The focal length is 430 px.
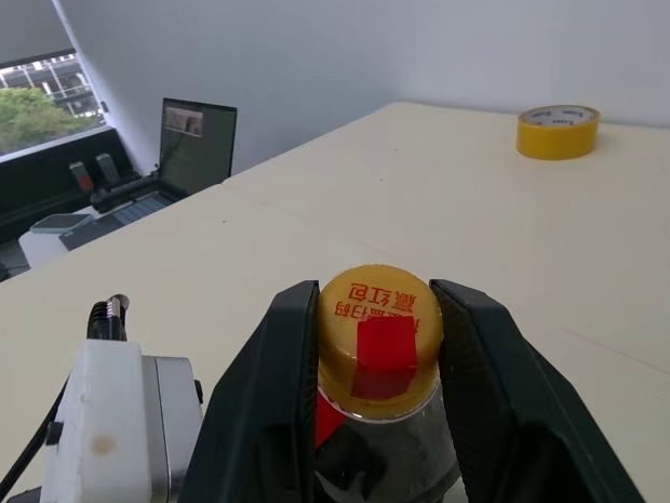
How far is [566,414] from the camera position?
6.2cm

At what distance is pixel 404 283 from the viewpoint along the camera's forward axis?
0.303 feet

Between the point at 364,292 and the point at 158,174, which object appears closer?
the point at 364,292

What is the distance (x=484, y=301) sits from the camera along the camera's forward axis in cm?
8.3

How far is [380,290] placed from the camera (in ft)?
0.297

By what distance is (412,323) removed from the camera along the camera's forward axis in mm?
85

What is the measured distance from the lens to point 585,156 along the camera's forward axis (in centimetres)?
52.8

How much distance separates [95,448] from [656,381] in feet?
0.967

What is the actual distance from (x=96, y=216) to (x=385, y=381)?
937 millimetres

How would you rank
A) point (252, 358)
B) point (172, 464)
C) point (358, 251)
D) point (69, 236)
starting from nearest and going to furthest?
1. point (252, 358)
2. point (172, 464)
3. point (358, 251)
4. point (69, 236)

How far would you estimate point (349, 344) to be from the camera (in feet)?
0.268

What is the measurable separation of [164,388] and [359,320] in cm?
6.4

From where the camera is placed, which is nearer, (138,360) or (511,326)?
(511,326)

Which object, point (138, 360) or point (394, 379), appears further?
point (138, 360)

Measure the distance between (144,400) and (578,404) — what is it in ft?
0.312

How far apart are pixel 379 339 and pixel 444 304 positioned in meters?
0.017

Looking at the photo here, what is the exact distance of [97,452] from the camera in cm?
9.1

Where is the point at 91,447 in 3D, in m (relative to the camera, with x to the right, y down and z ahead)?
(-0.052, 0.042, 0.091)

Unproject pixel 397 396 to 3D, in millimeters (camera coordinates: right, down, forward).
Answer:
(12, 29, 88)

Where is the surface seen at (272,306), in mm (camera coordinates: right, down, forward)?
(-12, 10, 81)

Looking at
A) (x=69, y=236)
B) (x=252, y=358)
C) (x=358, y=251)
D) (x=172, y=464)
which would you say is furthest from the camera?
(x=69, y=236)

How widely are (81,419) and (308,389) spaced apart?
2.42 inches

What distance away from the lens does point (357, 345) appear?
0.081 meters
